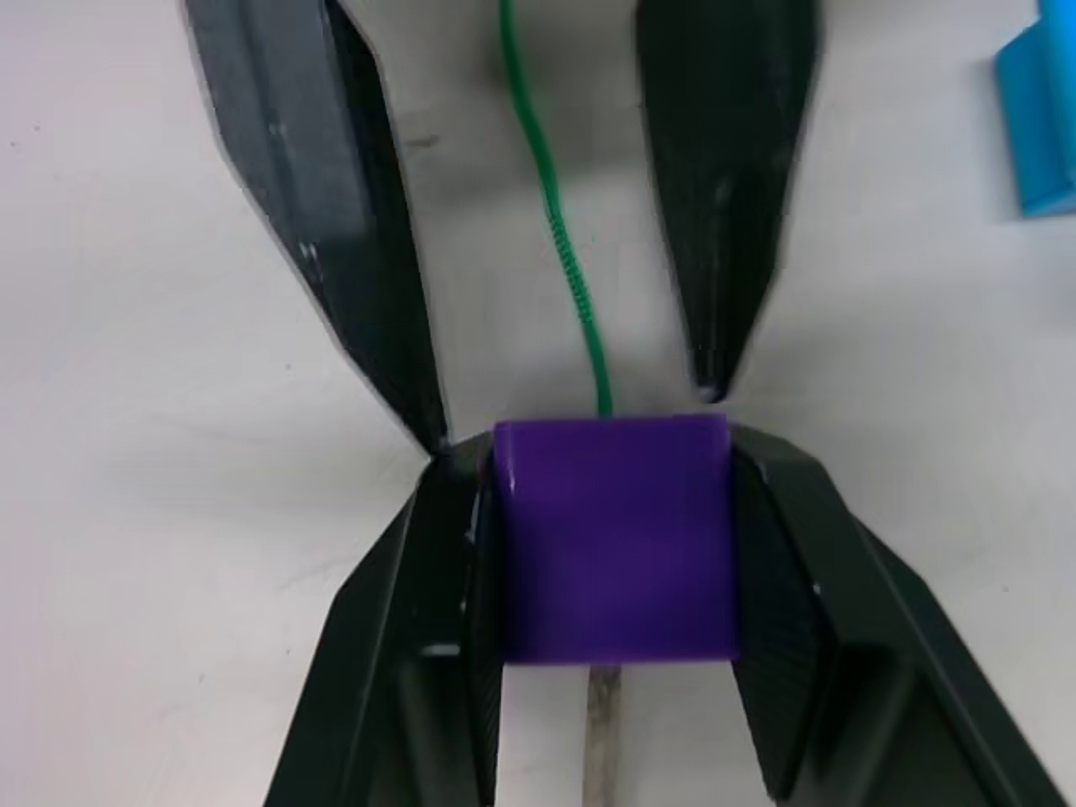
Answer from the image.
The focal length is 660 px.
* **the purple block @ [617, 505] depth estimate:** 8 cm
